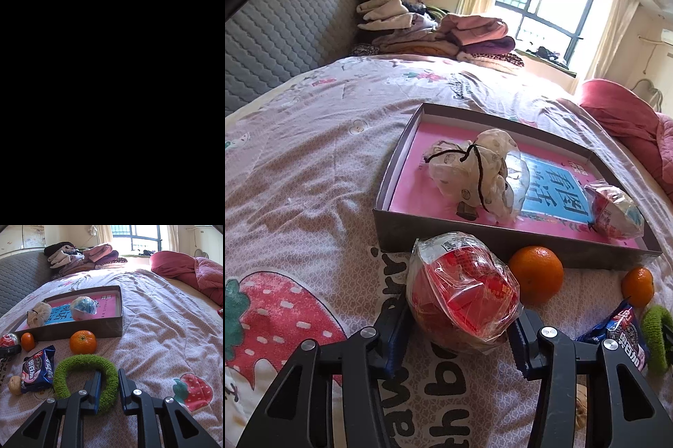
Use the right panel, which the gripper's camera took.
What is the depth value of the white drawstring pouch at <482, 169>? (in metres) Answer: 0.150 metres
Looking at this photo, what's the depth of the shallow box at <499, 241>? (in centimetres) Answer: 13.2 centimetres
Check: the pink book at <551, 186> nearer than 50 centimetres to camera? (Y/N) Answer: Y
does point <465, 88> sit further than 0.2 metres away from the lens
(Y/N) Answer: Y
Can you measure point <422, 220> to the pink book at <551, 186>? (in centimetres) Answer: 18.0 centimetres
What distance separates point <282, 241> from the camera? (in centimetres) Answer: 12.8 centimetres
